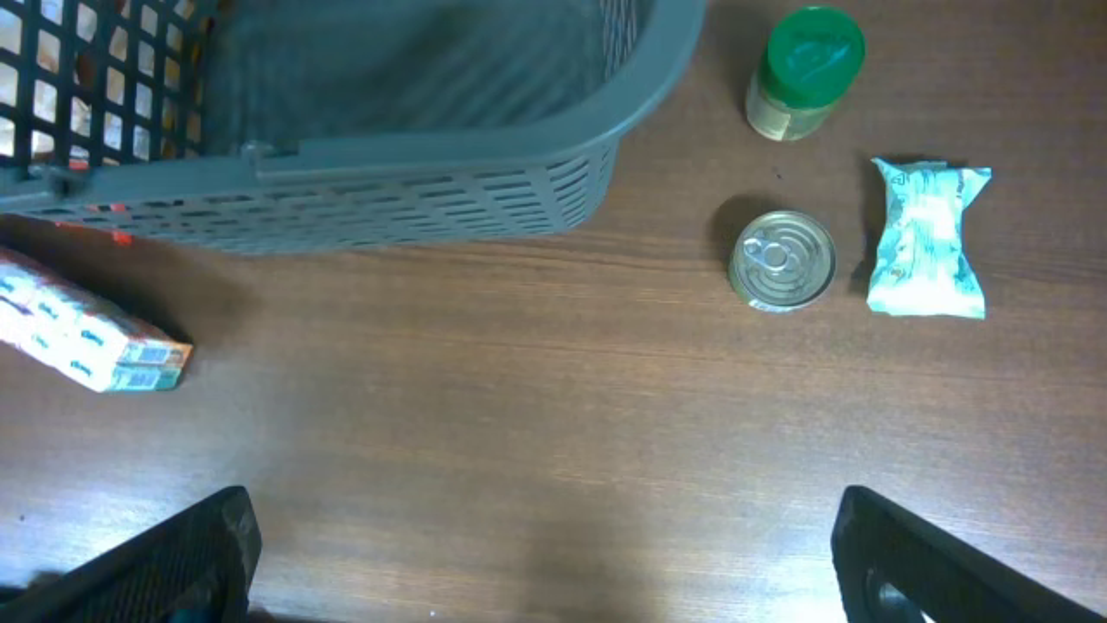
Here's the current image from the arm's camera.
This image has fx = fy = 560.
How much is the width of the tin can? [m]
0.078

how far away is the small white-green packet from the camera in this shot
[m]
0.418

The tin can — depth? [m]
0.430

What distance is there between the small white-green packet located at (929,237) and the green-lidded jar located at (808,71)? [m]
0.156

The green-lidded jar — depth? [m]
0.391

